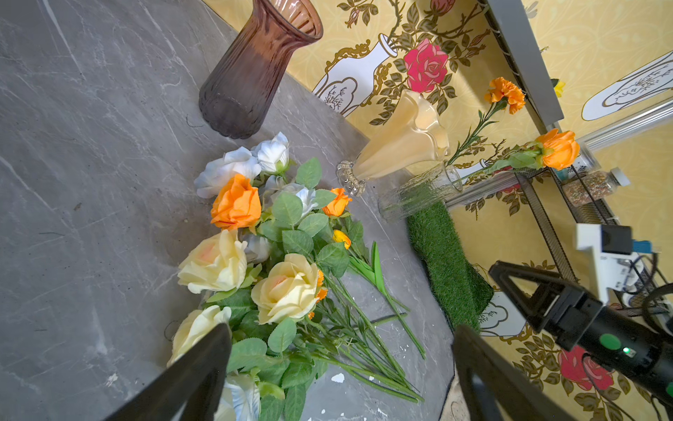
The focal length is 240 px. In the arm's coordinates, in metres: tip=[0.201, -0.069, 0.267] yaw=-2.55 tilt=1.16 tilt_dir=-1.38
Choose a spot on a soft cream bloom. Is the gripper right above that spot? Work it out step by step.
Soft cream bloom: at (213, 266)
Spot straight below the gripper: (185, 348)
Error right in the image ~ -0.010 m (measured in the arm's xy plane; from this camera angle, the point appears right of the landing spot)
Error up in the image ~ 0.067 m
Image right, in the arm's axes = (cos(yaw), sin(yaw)) = (cos(-2.55), sin(-2.55)) = (-0.830, -0.558)
Image up, in the arm's axes = (-sin(yaw), cos(yaw)) = (0.558, -0.830)
Move = error right * image right + error up * image up = -0.010 * (-0.830, -0.558) + 0.067 * (0.558, -0.830) = (0.046, -0.050) m
Target = tip + move = (0.201, -0.069) + (0.046, -0.050) = (0.247, -0.119) m
Distance to move = sqrt(0.046**2 + (-0.050)**2) = 0.068 m
Lined up (within 0.02 m)? 0.068 >= 0.02, so no
